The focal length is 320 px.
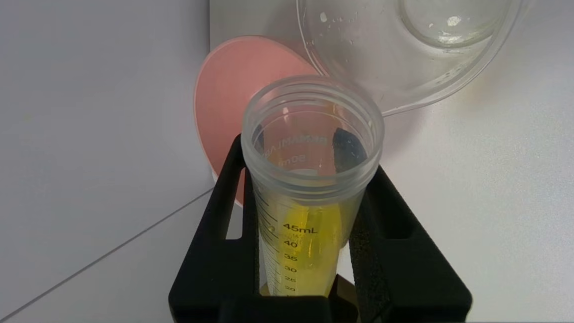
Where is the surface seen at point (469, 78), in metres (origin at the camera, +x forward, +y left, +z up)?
(0.209, -0.117, 0.054)

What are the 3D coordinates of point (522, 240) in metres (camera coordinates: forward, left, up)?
(0.234, -0.165, -0.055)

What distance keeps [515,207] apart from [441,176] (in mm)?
49

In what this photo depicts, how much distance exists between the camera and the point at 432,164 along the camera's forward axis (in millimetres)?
249

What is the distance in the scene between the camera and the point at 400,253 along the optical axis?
2.95 inches

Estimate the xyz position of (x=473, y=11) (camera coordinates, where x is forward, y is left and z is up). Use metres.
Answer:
(0.189, -0.109, 0.088)

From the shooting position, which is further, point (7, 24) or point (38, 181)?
point (38, 181)

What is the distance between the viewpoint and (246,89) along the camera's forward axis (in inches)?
11.06

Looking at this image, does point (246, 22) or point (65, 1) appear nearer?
point (65, 1)

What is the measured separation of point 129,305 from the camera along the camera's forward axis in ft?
1.332

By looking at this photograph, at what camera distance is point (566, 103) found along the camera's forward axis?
18.6cm

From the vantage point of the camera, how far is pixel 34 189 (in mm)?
249

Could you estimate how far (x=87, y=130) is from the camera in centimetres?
26.4

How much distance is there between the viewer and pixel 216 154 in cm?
28.7

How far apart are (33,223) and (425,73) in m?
0.330

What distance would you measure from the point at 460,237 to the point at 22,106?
1.123ft

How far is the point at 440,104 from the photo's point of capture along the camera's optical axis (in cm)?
22.7

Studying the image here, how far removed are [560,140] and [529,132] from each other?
15 mm

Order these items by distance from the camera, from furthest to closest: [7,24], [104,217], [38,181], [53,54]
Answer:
[104,217] → [38,181] → [53,54] → [7,24]

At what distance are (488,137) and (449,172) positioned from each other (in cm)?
3.8

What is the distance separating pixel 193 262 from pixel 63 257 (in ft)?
0.997

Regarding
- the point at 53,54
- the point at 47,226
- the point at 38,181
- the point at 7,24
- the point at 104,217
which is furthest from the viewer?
the point at 104,217

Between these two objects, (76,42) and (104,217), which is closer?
(76,42)
